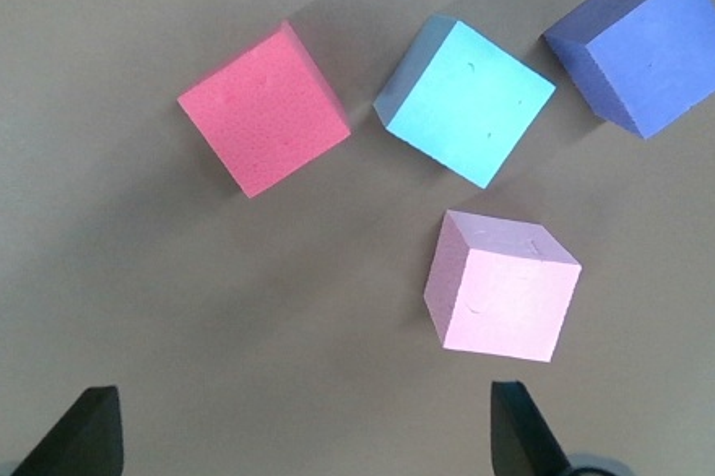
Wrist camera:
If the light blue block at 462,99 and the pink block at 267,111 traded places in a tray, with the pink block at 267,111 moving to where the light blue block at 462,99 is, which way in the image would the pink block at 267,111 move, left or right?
right
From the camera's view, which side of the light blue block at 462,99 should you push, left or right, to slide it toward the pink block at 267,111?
right
